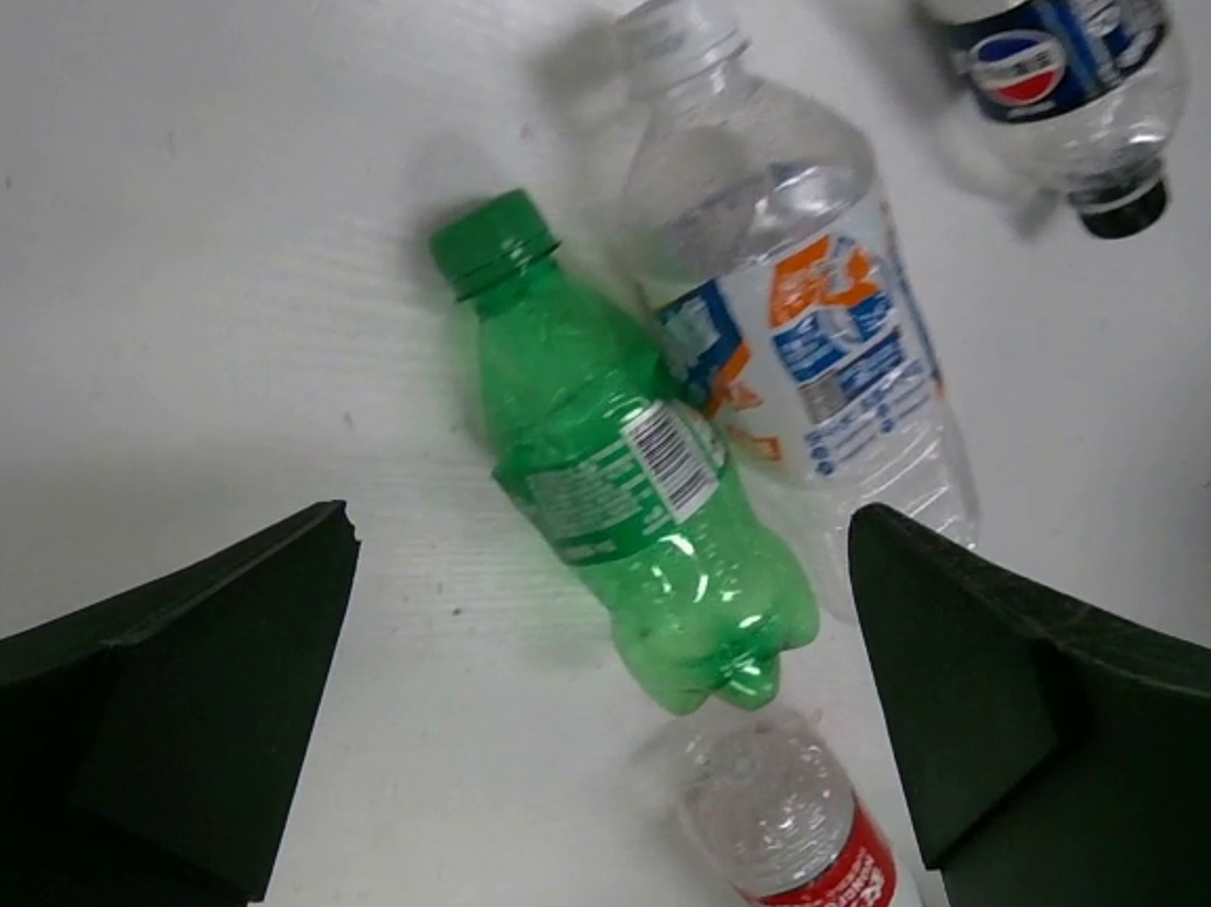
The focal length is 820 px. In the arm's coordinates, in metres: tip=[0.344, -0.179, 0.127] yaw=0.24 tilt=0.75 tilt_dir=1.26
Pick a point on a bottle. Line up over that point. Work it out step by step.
Bottle: at (613, 469)
Going straight down, the gripper lands at: (455, 400)
Offset right in the picture ≈ 0.026 m
Offset up in the picture ≈ -0.008 m
Picture right, in the arm's axes = (cos(yaw), sin(yaw)) = (cos(0.24), sin(0.24)) = (0.971, 0.238)
Picture up, in the arm's axes = (-sin(yaw), cos(yaw)) = (-0.238, 0.971)
Move = offset right × picture right + offset up × picture up = 0.026 × (0.971, 0.238) + (-0.008) × (-0.238, 0.971) = (0.027, -0.002) m
Goal = tip + move = (0.344, -0.179) + (0.027, -0.002) = (0.371, -0.181) m
Length of the move = √(0.027² + (-0.002)²) = 0.027 m
Already lined up (within 0.02 m)? 0.027 ≥ 0.02, so no
